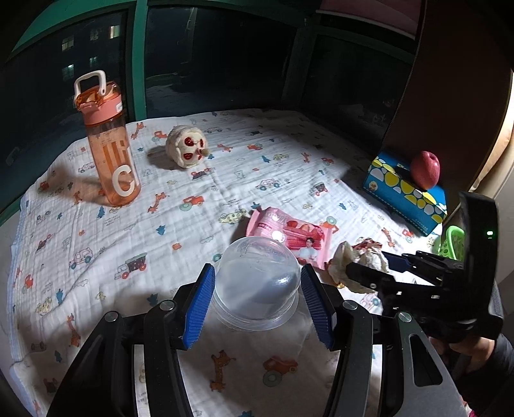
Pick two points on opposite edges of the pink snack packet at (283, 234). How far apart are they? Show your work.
Real size ≈ 12.8 cm
Opposite edges: (249, 221), (327, 251)
Apparent size = √((327 − 249)² + (251 − 221)²) = 84 px
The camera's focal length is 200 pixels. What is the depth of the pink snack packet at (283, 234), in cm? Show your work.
Distance from the camera = focal length × real size / apparent size = 200 × 12.8 / 84 = 30.5 cm
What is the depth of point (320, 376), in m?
0.17
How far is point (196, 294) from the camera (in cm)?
8.6
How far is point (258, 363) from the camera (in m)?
0.18
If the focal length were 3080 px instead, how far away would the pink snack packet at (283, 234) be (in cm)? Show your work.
Distance from the camera = focal length × real size / apparent size = 3080 × 12.8 / 84 = 469.3 cm
